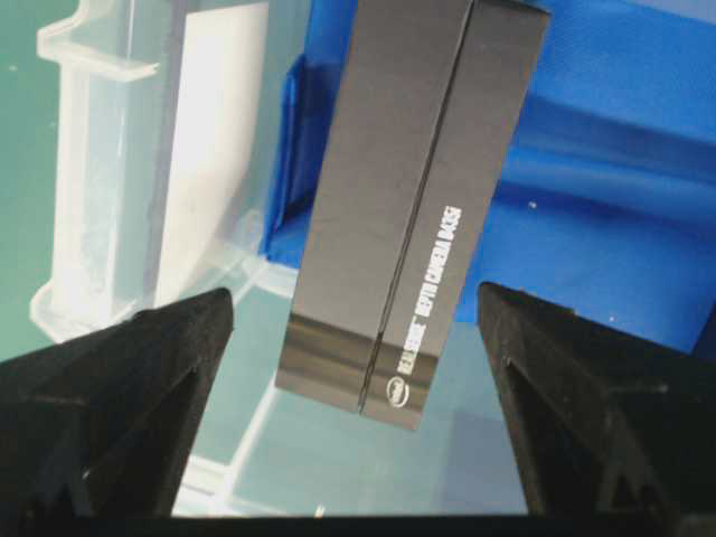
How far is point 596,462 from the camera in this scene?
0.112 meters

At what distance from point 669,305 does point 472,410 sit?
4.41 inches

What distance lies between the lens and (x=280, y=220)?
323 mm

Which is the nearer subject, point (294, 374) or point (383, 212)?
point (383, 212)

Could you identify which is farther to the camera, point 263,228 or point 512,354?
point 263,228

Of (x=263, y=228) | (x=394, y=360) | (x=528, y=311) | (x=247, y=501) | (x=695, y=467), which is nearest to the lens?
(x=695, y=467)

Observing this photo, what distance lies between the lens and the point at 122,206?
20.0 cm

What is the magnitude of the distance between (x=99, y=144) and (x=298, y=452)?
174 millimetres

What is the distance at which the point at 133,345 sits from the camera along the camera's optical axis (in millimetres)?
113

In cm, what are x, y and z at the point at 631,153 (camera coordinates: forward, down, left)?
(28.8, -5.0, -11.1)

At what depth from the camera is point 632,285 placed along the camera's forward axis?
30.7 centimetres

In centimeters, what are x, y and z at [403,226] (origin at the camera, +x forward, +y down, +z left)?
(22.2, -1.6, -1.5)

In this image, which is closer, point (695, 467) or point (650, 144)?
point (695, 467)

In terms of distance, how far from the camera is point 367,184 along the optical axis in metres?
0.219

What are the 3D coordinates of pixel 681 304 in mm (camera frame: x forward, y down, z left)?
(306, 11, -138)

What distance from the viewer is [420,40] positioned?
20.0cm

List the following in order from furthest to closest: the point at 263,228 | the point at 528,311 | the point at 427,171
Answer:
1. the point at 263,228
2. the point at 427,171
3. the point at 528,311

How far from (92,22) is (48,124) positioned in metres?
0.220

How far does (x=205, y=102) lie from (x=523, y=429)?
145 millimetres

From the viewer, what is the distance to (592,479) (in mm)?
118

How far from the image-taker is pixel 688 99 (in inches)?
10.80

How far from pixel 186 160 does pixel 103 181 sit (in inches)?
1.53

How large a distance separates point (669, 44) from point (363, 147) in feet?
0.437
